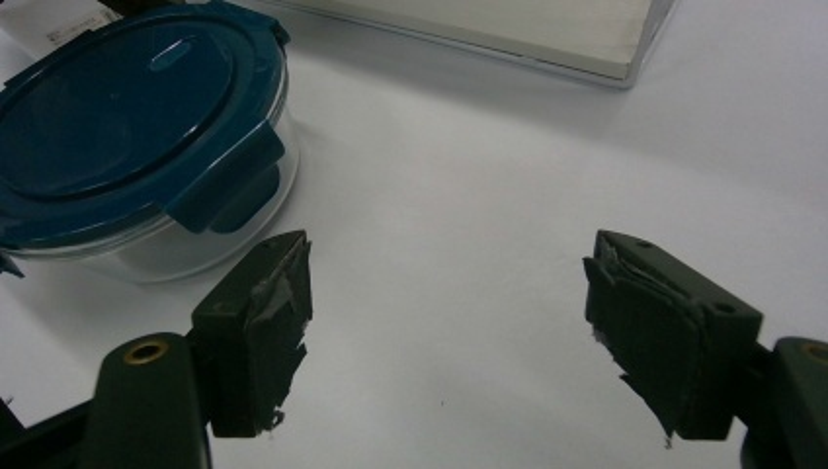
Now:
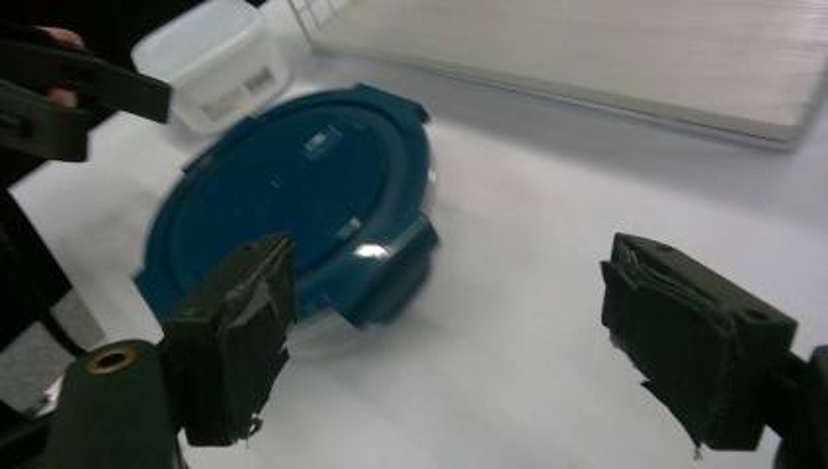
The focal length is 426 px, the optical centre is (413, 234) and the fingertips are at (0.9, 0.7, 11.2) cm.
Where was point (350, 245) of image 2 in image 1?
[188, 151]
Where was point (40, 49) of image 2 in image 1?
out of view
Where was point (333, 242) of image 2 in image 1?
[169, 149]
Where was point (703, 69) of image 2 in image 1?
[560, 12]
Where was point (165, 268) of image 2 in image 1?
out of view
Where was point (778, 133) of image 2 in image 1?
[617, 71]
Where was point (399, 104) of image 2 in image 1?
[253, 19]
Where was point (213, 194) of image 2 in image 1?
[39, 106]
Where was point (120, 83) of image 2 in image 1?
out of view
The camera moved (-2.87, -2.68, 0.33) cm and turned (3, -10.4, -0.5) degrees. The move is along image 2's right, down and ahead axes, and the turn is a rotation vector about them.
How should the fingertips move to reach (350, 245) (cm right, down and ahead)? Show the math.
Same point in image 1: (188, 151)
Lens distortion: small
Corrected for the turn = (188, 151) rotated by (-3, 10.4, 0.5) degrees = (281, 178)
Shift in x = 281 − 350 = -69 px
Pixels from centre = 281 − 413 = -132 px
Depth = (focal length × move right − pixels from centre × move ahead) ÷ shift = (426 × (-2.87) − (-132) × 0.33) ÷ (-69) = (-1222.62 − (-43.56)) ÷ (-69) = -1179.06 ÷ (-69) = 17.1 cm
Right of the camera = (x − centre x) × depth ÷ focal length = (350 − 413) × 17.1 ÷ 426 = -2.5 cm
Down from the camera = (y − centre y) × depth ÷ focal length = (245 − 234) × 17.1 ÷ 426 = 0.4 cm
From the fingertips = (right, down, depth) − fingertips = (-2.5, 0.4, 17.1) − (0.9, 0.7, 11.2) = (-3.4, -0.3, 5.9) cm
Is that point where the fingertips would close? no
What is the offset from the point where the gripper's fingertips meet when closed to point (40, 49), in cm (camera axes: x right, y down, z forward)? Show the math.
Same point in image 1: out of view, so can't triangulate
Depth by eye ≈ 22.5 cm
Right of the camera ≈ -19.9 cm
Down from the camera ≈ -9.8 cm
From the fingertips = (right, down, depth) − fingertips = (-19.9, -9.8, 22.5) − (0.9, 0.7, 11.2) = (-20.8, -10.5, 11.3) cm
Is that point where the fingertips would close? no
